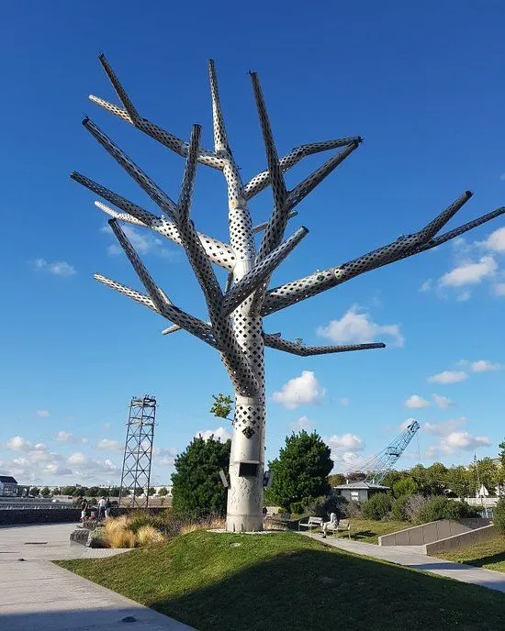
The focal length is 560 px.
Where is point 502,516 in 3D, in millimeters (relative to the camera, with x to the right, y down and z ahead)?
(8009, 6451, 17859)

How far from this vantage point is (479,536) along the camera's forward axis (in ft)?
59.5

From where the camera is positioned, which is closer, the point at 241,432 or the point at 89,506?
the point at 241,432

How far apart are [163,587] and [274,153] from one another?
28.9 feet

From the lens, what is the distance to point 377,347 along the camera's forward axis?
1709 cm

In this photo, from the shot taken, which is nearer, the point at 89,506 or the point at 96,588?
the point at 96,588

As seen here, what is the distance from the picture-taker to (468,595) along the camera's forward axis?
7.66 m

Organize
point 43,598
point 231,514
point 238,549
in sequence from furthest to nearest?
point 231,514 → point 238,549 → point 43,598

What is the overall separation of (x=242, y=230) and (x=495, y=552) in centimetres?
1181

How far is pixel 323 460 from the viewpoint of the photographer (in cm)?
3450

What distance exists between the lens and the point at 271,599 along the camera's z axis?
310 inches

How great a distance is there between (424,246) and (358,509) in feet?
62.6

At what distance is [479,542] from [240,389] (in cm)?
1021

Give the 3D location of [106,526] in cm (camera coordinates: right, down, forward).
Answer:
(-448, 651, 1717)

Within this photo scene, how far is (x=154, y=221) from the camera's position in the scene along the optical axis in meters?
16.2

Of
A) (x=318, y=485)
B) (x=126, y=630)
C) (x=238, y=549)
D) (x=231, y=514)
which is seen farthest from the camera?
(x=318, y=485)

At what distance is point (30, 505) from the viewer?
42.2m

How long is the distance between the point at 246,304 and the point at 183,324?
1.94 metres

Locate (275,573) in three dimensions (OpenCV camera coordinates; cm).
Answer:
(38, 418, 903)

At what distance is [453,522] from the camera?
2042cm

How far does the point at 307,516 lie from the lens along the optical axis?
30.0m

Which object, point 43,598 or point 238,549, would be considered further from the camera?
point 238,549

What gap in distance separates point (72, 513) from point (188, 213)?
29933mm
